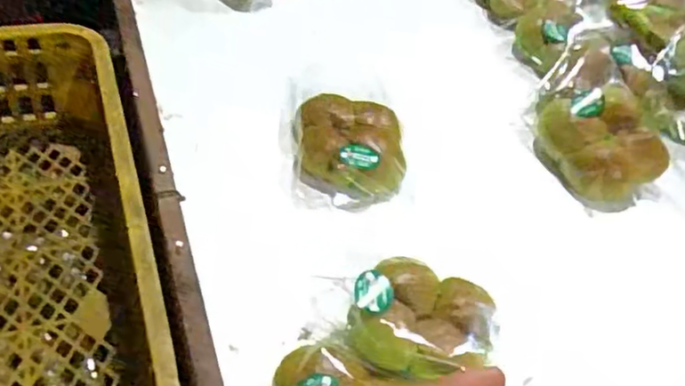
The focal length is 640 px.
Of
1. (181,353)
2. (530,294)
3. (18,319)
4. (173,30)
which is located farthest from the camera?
(173,30)

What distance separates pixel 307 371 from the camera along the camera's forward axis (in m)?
0.45

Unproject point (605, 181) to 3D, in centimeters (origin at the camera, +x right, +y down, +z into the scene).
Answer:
(26.9, -1.1, 65.3)

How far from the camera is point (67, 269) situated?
0.68m

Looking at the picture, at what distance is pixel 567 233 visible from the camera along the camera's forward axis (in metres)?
0.64

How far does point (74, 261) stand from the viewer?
0.69 metres

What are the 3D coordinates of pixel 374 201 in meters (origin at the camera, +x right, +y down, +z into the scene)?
(0.031, 0.008, 0.611)

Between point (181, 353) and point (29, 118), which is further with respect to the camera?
point (29, 118)

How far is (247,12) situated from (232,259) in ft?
1.32

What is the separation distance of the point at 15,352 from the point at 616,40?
31.10 inches

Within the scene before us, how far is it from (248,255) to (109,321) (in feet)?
0.65

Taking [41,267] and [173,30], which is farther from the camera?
[173,30]

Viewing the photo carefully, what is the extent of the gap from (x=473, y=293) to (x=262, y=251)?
0.598 ft

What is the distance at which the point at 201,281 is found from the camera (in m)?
0.52

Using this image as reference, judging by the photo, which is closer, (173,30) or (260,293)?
(260,293)

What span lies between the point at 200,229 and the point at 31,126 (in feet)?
1.29

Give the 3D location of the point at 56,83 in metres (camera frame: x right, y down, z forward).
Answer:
(-0.364, -0.140, 0.811)

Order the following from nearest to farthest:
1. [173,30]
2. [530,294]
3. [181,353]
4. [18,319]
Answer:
[181,353] < [530,294] < [18,319] < [173,30]

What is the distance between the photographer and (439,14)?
0.89 meters

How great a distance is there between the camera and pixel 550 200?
660 mm

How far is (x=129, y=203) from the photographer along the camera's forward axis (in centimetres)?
58.3

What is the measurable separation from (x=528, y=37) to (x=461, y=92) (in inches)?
5.77

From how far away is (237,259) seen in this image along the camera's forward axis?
21.36 inches
